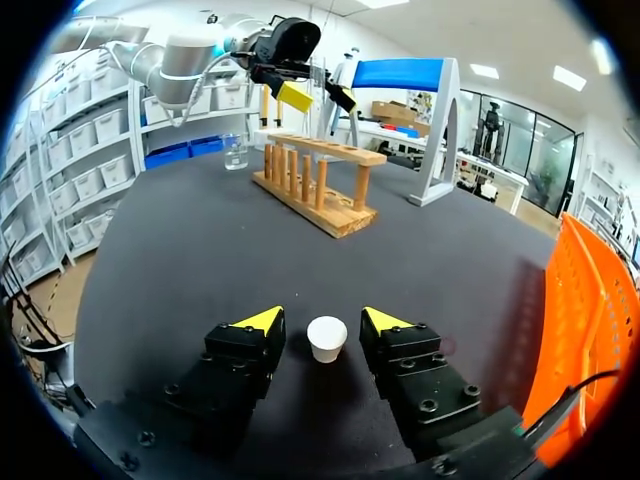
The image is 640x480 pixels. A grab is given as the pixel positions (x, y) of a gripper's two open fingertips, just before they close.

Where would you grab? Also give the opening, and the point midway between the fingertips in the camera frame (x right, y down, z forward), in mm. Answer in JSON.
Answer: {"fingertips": [[290, 343], [361, 350]], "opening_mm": 43, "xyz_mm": [1, 69, 114]}

